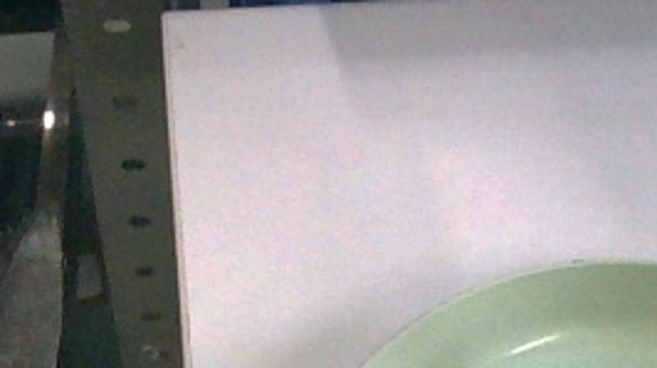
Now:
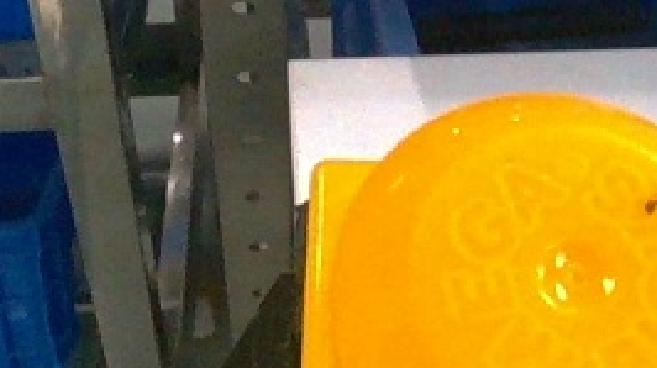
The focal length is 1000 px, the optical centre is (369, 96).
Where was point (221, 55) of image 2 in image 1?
[82, 0]
